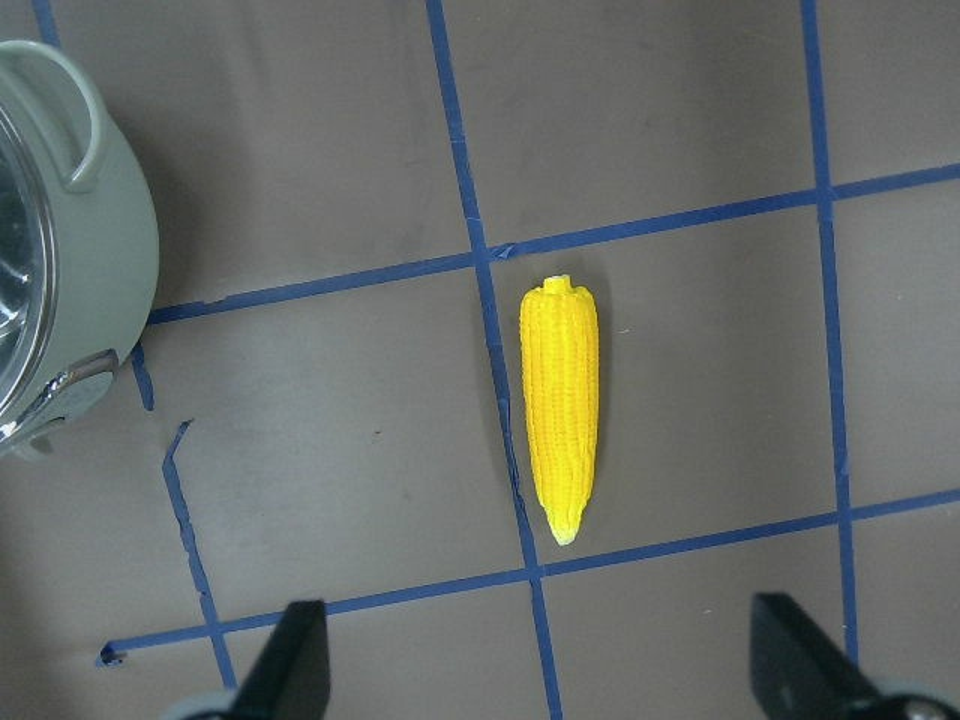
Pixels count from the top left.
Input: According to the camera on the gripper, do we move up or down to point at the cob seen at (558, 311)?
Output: up
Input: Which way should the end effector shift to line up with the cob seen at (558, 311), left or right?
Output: right
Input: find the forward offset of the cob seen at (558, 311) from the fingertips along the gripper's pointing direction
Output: 29.0 centimeters
